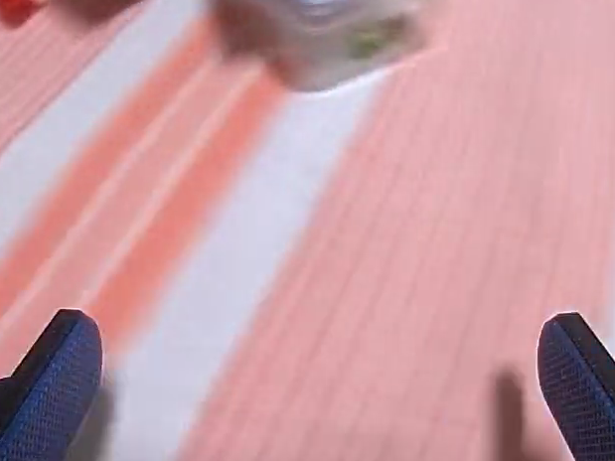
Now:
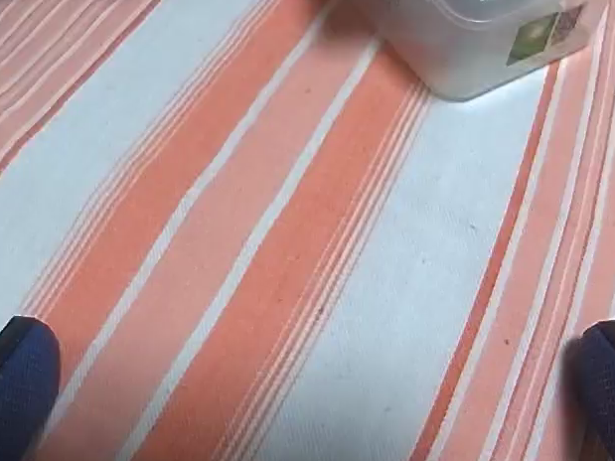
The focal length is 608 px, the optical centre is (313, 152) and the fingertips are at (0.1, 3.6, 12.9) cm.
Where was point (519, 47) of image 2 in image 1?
[354, 48]
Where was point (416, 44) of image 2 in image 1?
[287, 55]
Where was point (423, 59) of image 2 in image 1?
[291, 65]
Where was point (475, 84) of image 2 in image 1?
[326, 78]
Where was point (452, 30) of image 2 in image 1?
[302, 39]
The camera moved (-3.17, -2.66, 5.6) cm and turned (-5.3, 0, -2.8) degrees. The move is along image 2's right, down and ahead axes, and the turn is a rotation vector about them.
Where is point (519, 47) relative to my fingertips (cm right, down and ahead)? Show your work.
Same point in image 1: (354, 48)
Lens distortion: small
Without the rotation = (354, 48) rotated by (5.3, 0, 2.8) degrees = (361, -9)
Shift in x = 361 - 519 = -158 px
Pixels from centre = 361 - 313 = 48 px
Depth = (focal length × move right - pixels from centre × move ahead) / shift = (608 × (-3.17) - 48 × 5.6) / (-158) = (-1927.36 - 268.8) / (-158) = -2196.16 / (-158) = 13.9 cm
Right of the camera ≈ 5.0 cm
Down from the camera ≈ -2.5 cm
From the fingertips = (right, down, depth) - fingertips = (5.0, -2.5, 13.9) - (0.1, 3.6, 12.9) = (4.9, -6.1, 1.0) cm
Is that point where the fingertips would close? no
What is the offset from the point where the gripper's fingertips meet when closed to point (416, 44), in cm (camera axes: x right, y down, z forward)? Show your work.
Same point in image 1: (287, 55)
Lens distortion: small
Without the rotation = (287, 55) rotated by (5.3, 0, 2.8) degrees = (293, -5)
Shift in x = 293 - 416 = -123 px
Pixels from centre = 293 - 313 = -20 px
Depth = (focal length × move right - pixels from centre × move ahead) / shift = (608 × (-3.17) - (-20) × 5.6) / (-123) = (-1927.36 - (-112)) / (-123) = -1815.36 / (-123) = 14.8 cm
Right of the camera = (x - centre x) × depth / focal length = (416 - 313) × 14.8 / 608 = 2.5 cm
Down from the camera = (y - centre y) × depth / focal length = (44 - 152) × 14.8 / 608 = -2.6 cm
From the fingertips = (right, down, depth) - fingertips = (2.5, -2.6, 14.8) - (0.1, 3.6, 12.9) = (2.4, -6.2, 1.9) cm
Is that point where the fingertips would close? no
